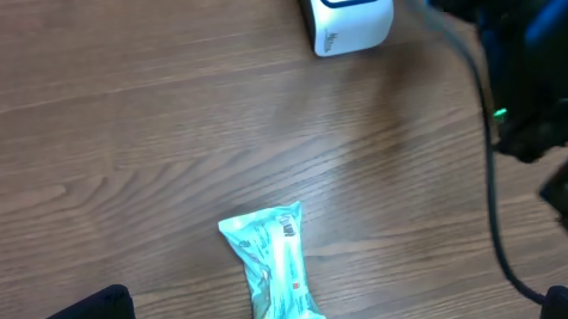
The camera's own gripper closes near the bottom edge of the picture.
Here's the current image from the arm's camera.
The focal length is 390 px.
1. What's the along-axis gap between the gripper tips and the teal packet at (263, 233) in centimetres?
24.2 cm
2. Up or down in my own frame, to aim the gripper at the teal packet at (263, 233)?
Down
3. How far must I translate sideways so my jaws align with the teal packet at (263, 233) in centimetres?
Left 6.5 cm
